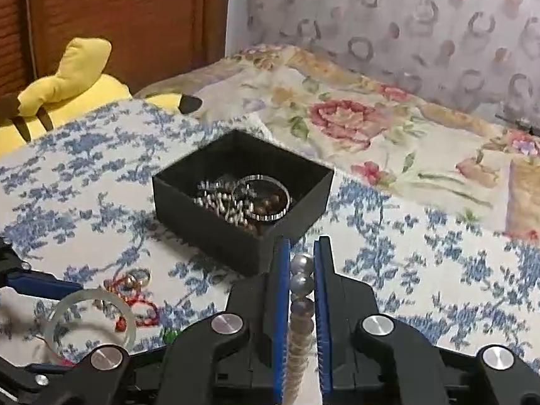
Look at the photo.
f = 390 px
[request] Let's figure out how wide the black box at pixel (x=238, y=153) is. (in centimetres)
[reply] Probably around 14.3 centimetres.
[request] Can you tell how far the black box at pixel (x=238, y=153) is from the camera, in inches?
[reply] Close to 17.2 inches.
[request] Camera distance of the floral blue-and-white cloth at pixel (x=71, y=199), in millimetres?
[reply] About 373 millimetres from the camera.
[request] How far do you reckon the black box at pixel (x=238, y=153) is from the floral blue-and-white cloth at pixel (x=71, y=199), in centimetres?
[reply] Close to 20.1 centimetres.
